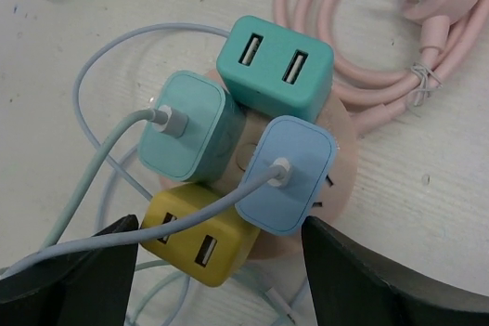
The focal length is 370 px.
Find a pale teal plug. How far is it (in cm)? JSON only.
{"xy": [275, 69], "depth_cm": 13.0}
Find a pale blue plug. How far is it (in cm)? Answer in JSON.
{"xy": [196, 157], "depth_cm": 13.5}
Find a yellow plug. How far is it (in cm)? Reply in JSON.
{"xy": [209, 251], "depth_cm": 13.1}
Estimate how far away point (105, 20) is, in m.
0.234
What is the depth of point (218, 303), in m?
0.211
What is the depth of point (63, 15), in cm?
24.1
